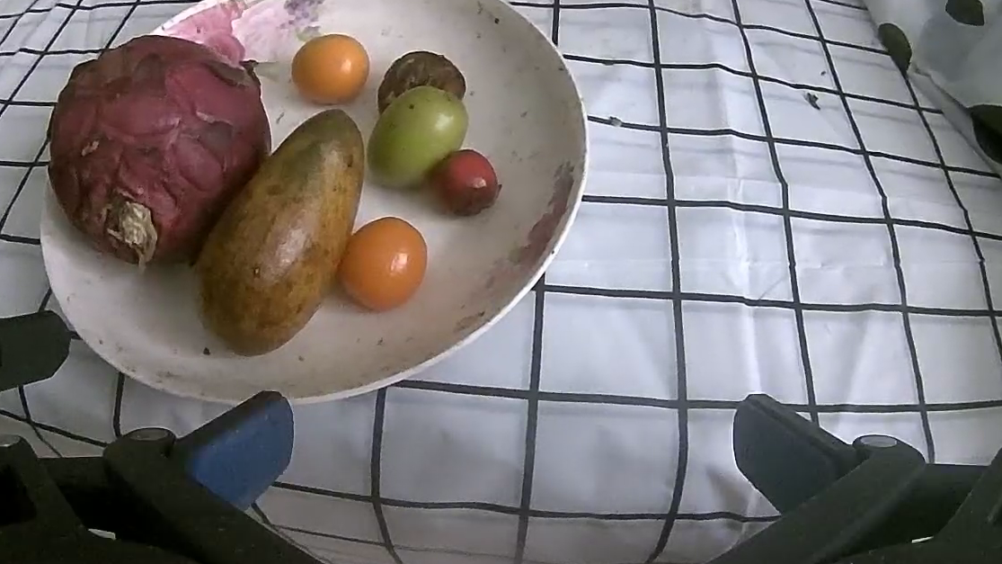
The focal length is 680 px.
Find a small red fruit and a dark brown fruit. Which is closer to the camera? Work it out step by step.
Small red fruit: pixel (466, 182), depth ≈ 22.4 cm
Dark brown fruit: pixel (422, 76), depth ≈ 24.7 cm
Compare the depths: 22.4 < 24.7
Closer to the camera: small red fruit
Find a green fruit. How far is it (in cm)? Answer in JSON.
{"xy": [419, 134], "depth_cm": 22.4}
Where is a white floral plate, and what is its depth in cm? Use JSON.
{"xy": [526, 31], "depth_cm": 25.6}
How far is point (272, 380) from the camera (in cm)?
18.8
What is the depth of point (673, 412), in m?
0.20
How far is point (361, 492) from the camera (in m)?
0.19
